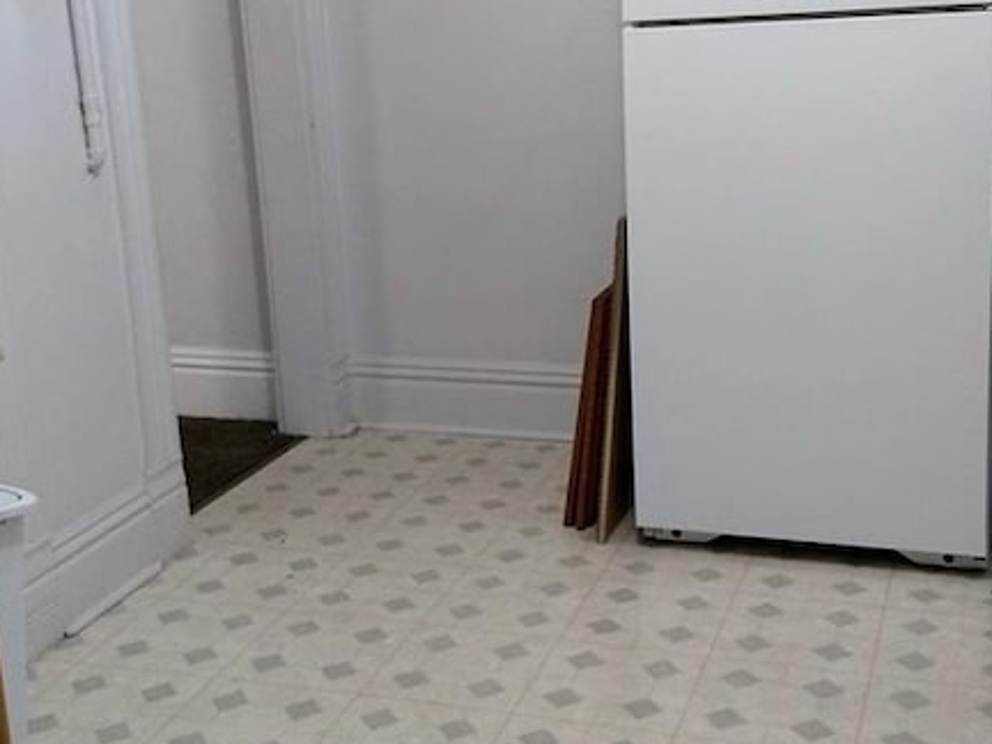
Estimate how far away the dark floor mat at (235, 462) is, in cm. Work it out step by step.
Edges: (179, 439), (299, 439)
Real span ≈ 33.6 cm
Span in the image = 299 - 179 = 120 px
Focal length ≈ 1470 px
Distance = focal length * real span / span in the image = 1470 * 33.6 / 120 = 411.6 cm
